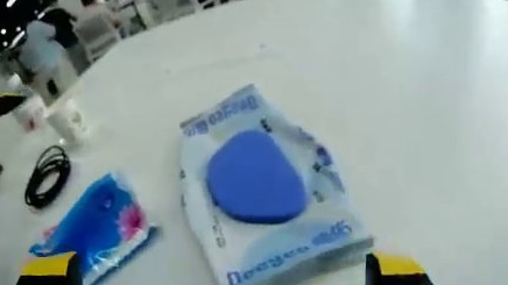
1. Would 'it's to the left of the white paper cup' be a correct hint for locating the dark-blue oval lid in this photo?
no
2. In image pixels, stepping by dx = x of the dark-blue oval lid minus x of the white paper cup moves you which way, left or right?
right
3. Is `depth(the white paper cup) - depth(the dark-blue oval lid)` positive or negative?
positive
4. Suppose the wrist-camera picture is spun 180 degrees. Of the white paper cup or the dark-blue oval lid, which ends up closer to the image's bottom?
the white paper cup
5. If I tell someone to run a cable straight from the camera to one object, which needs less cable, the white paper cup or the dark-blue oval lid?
the dark-blue oval lid
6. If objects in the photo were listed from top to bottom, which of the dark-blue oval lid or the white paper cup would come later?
the dark-blue oval lid
